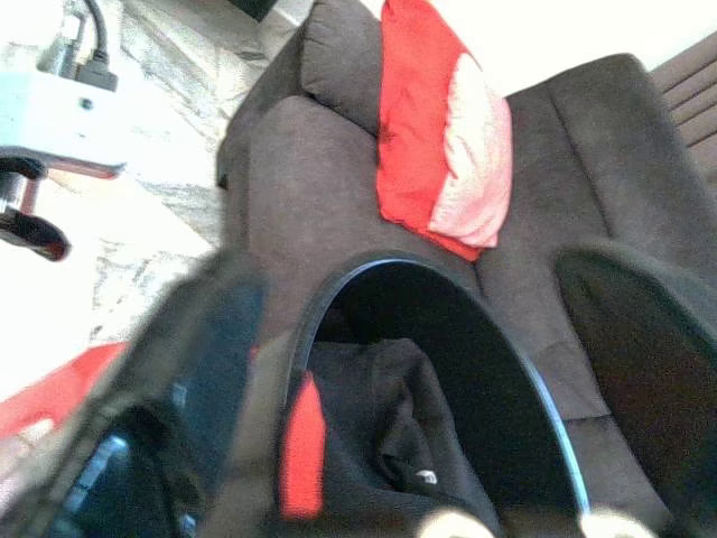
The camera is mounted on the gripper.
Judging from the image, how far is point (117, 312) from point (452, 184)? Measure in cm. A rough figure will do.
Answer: approximately 72 cm
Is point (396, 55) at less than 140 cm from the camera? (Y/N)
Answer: Y
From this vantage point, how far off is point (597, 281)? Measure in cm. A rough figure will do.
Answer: approximately 9 cm
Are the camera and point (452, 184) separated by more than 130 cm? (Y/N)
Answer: N
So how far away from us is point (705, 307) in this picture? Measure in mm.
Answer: approximately 67 mm
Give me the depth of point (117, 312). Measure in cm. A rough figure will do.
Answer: approximately 90 cm
